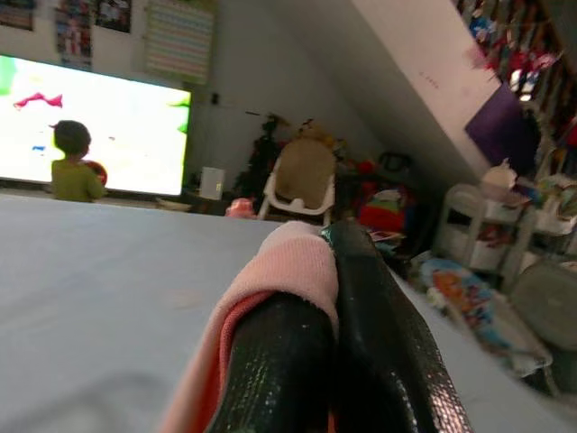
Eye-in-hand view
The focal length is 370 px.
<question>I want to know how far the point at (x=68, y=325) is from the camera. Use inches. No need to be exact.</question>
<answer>14</answer>
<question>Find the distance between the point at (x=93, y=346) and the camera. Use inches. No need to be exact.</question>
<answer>12</answer>
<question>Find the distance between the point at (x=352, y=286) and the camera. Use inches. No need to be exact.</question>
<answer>3</answer>
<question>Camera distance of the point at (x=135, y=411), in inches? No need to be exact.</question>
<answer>10</answer>
